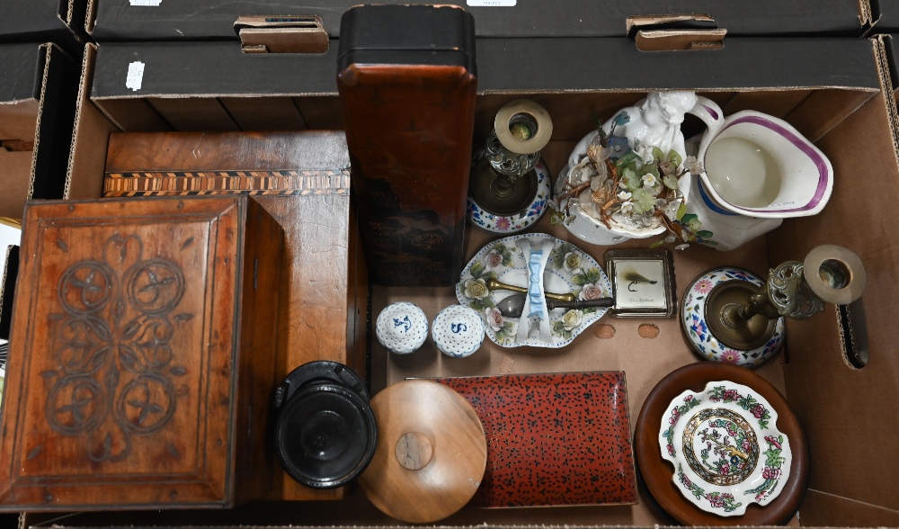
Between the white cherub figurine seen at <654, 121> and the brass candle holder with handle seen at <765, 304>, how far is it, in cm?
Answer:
approx. 16.4 cm
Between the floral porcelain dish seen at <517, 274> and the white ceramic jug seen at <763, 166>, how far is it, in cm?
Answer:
approx. 21.2 cm
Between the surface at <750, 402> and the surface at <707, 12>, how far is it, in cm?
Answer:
approx. 29.2 cm
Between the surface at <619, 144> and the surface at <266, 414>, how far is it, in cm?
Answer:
approx. 31.0 cm
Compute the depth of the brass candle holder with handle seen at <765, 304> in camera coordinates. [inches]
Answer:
approx. 21.7 in
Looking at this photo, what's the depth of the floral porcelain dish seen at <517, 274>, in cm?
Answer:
approx. 62.6 cm
